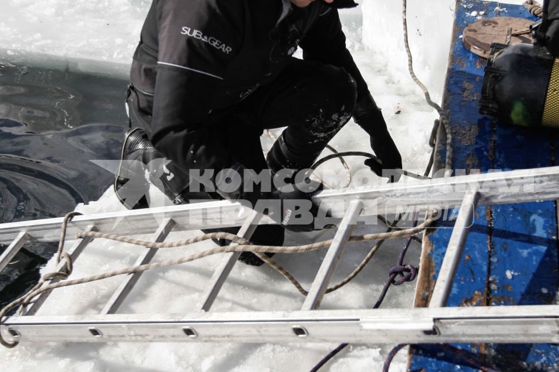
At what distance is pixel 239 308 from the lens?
10.4 feet

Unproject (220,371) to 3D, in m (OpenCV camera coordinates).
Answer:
(-0.26, 0.81, 2.85)

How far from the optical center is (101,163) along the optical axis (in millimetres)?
4605

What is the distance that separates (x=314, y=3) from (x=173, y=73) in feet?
2.67

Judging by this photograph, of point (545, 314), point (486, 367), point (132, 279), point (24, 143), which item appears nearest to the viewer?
point (545, 314)

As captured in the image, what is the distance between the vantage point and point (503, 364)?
224 cm

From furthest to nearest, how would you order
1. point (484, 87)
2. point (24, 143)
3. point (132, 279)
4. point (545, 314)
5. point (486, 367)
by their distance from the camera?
point (24, 143), point (484, 87), point (132, 279), point (486, 367), point (545, 314)

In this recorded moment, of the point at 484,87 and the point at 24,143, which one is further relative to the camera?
the point at 24,143

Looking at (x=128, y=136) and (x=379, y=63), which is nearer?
(x=128, y=136)

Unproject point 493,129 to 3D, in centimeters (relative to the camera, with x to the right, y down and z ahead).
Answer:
(113, -30, 343)

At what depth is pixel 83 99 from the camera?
5363 millimetres

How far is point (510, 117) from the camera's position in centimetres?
332

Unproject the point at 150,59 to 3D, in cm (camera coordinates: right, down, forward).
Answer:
(-61, -60, 317)

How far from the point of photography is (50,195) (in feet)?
14.1

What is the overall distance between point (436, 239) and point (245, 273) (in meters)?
1.04

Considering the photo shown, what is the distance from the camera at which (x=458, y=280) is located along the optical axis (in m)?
2.57

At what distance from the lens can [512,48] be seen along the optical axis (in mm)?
3243

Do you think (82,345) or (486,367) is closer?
(486,367)

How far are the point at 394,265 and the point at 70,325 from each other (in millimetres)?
1551

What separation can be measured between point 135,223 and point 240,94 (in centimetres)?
82

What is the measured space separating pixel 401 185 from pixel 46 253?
221 centimetres

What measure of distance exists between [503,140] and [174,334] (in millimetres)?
1936

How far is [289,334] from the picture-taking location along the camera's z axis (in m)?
2.30
